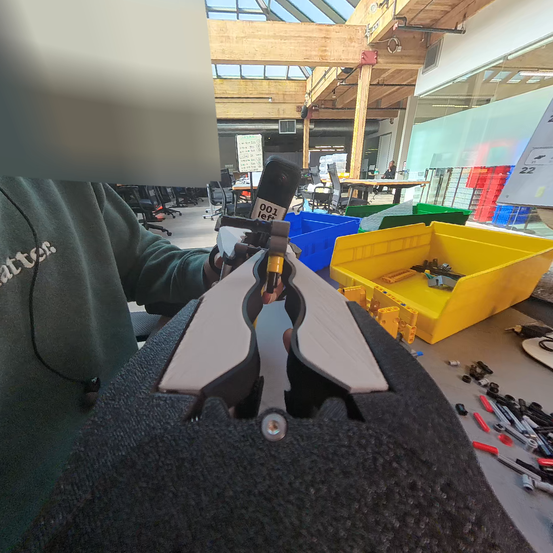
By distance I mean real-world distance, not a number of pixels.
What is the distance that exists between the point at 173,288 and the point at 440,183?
20.009 feet

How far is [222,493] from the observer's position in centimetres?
4.2

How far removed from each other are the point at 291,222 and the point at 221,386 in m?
0.678

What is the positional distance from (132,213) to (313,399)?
40.9cm

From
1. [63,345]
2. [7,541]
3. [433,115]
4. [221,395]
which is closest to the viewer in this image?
[221,395]

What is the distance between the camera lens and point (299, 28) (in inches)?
166.05

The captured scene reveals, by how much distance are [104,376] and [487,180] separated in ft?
18.596

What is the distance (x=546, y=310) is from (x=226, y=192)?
13.037ft

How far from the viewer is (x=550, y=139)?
269 millimetres

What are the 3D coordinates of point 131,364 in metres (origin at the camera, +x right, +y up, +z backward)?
(-0.043, -0.026, -0.069)

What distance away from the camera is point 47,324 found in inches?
7.23

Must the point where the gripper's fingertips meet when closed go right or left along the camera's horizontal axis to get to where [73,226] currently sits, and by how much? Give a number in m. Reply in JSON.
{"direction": "left", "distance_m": 0.205}

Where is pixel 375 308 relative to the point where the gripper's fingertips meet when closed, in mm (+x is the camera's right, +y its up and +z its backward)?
(133, -58, -160)

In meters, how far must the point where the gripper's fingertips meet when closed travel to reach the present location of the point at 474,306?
0.310

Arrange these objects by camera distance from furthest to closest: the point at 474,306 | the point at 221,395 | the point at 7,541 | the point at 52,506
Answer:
the point at 474,306, the point at 7,541, the point at 221,395, the point at 52,506

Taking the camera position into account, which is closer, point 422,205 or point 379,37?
point 422,205

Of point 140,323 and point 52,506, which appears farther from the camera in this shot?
point 140,323

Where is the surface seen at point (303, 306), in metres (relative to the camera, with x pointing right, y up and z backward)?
(0.011, -0.012, -0.092)

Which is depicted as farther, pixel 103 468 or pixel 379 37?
pixel 379 37

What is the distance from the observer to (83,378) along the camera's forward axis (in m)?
0.201

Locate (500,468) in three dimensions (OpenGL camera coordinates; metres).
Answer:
(0.173, -0.148, -0.179)

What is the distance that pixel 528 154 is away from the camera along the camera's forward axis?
0.928 ft

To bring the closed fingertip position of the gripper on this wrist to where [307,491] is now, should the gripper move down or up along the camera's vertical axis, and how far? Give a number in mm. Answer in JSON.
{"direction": "down", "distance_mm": 54}

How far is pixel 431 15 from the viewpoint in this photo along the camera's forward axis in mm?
4205

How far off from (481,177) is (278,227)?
5666 mm

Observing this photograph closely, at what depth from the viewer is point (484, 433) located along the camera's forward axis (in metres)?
0.203

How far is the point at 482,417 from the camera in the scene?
0.216 meters
